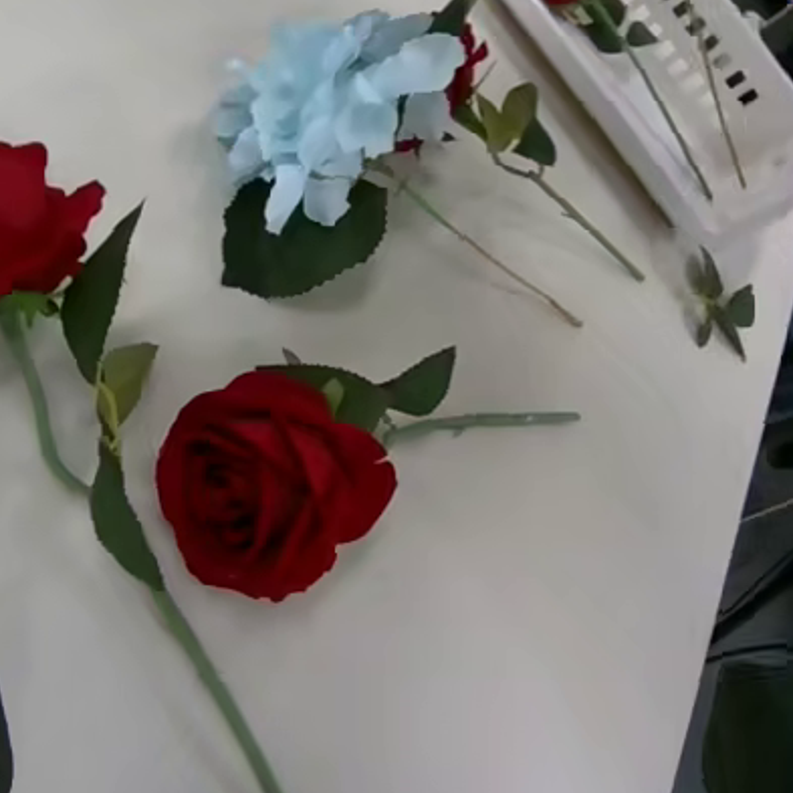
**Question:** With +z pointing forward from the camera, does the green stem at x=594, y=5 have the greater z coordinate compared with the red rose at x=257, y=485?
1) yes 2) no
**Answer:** 1)

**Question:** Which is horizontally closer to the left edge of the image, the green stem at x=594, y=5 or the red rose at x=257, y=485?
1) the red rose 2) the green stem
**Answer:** 1)

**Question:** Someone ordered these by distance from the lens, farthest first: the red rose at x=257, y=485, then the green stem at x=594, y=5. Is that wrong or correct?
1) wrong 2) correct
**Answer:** 1)

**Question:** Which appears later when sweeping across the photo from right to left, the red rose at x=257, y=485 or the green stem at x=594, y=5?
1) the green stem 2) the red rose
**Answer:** 2)

